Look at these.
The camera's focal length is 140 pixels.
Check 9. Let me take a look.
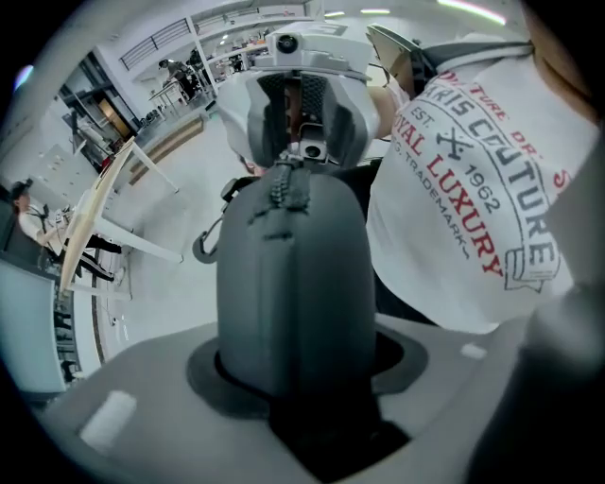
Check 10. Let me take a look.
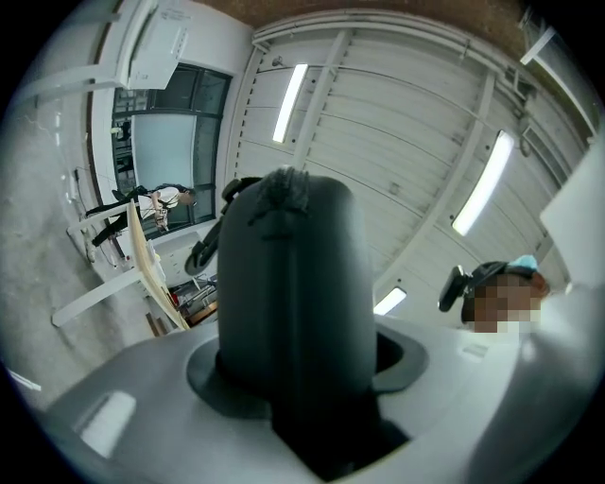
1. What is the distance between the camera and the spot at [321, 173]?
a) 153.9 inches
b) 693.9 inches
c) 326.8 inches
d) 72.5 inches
d
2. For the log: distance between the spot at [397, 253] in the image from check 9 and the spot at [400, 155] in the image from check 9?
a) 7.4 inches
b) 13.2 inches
a
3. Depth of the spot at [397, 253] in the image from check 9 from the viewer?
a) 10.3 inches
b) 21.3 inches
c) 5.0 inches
a
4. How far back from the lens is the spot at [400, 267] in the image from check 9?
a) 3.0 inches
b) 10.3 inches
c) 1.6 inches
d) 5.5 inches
b
